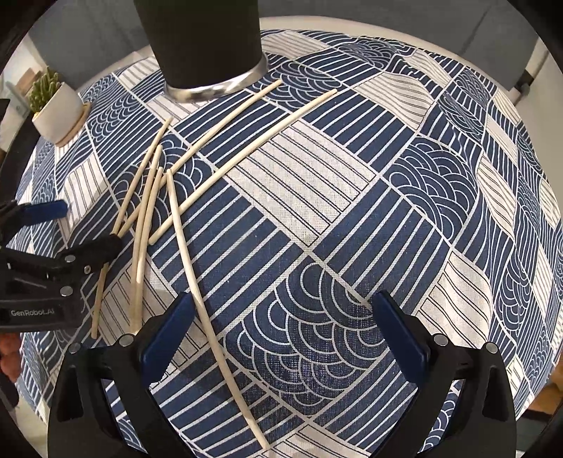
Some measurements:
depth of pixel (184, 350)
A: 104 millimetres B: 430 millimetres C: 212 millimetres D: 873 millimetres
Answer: A
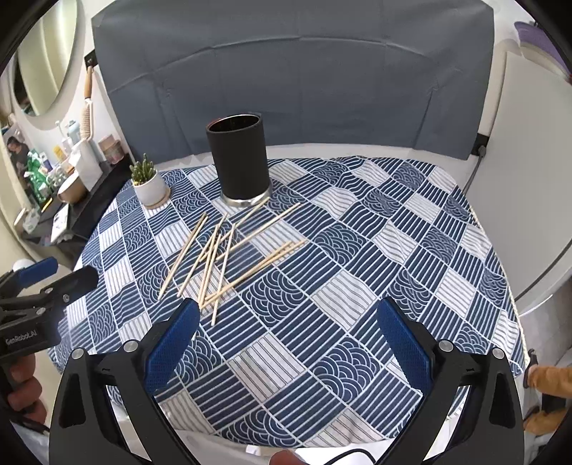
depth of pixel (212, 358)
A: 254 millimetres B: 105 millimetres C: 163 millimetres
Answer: A
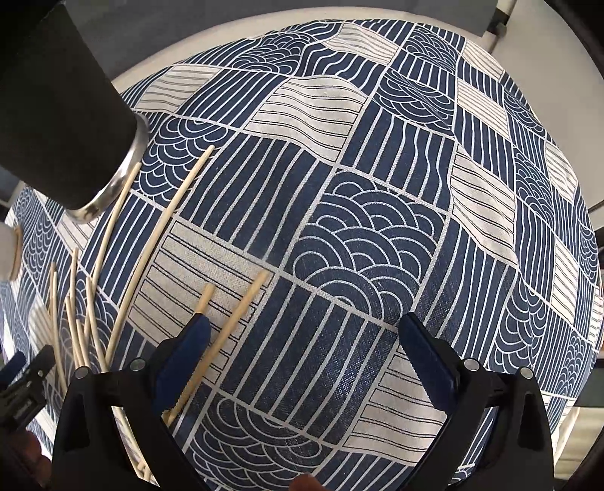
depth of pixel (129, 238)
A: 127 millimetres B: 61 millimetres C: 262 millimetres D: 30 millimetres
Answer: A
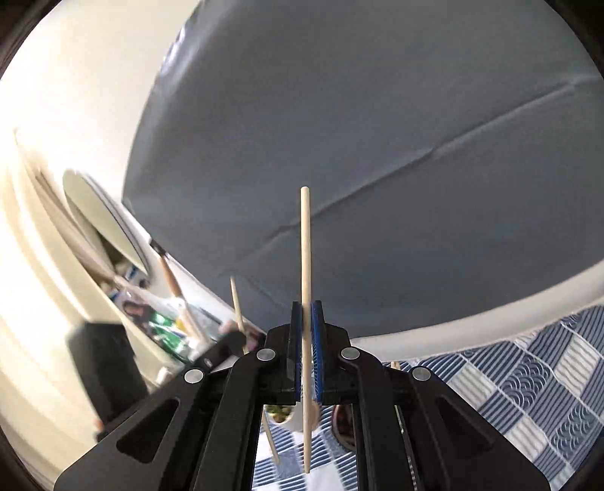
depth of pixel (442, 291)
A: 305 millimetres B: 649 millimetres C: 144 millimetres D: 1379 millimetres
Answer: A
